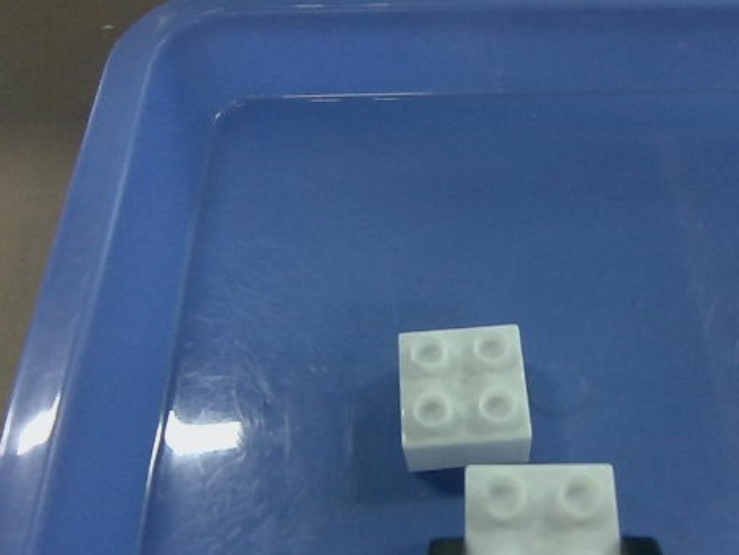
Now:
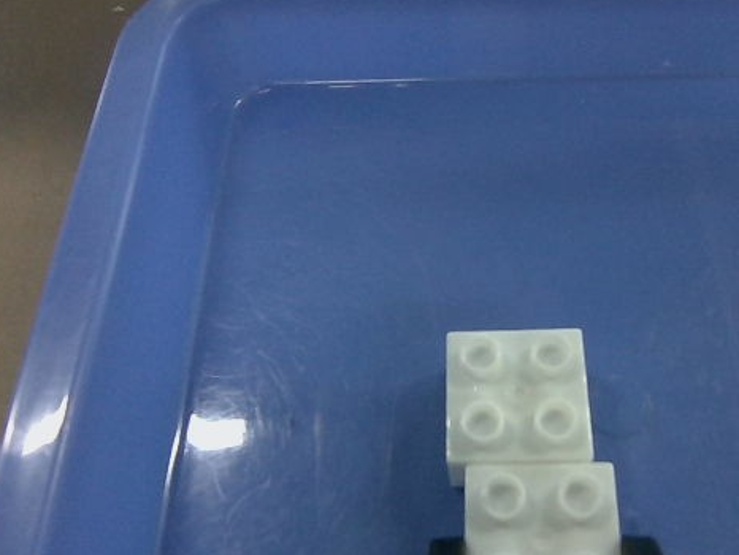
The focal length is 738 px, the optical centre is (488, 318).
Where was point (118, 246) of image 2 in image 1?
[108, 247]
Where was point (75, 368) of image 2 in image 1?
[70, 354]
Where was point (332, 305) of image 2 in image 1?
[302, 299]
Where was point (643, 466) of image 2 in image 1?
[577, 442]
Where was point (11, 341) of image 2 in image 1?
[11, 332]
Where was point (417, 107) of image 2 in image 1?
[383, 119]
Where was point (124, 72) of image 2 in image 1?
[113, 88]
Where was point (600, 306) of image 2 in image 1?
[544, 301]
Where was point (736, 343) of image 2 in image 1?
[664, 333]
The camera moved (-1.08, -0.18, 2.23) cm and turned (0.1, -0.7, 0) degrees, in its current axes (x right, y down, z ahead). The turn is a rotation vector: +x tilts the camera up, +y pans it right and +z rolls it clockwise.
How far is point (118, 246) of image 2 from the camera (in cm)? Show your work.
Same point in image 1: (108, 247)
Lens distortion: small
Corrected for the turn = (108, 247) rotated by (-0.1, 0.7, 0) degrees = (119, 249)
Disparity in y = 249 − 246 = 3 px, too small to triangulate
Depth ≈ 17.5 cm
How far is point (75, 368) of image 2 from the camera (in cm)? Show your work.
Same point in image 1: (70, 354)
Lens distortion: small
Corrected for the turn = (70, 354) rotated by (-0.1, 0.7, 0) degrees = (82, 355)
Disparity in y = 355 − 368 = -13 px
Pixels from centre = 355 − 318 = 37 px
Depth = (focal length × move down − pixels from centre × move ahead) ÷ disparity = (738 × (-0.18) − 37 × 2.23) ÷ (-13) = (-132.84 − 82.51) ÷ (-13) = -215.35 ÷ (-13) = 16.6 cm
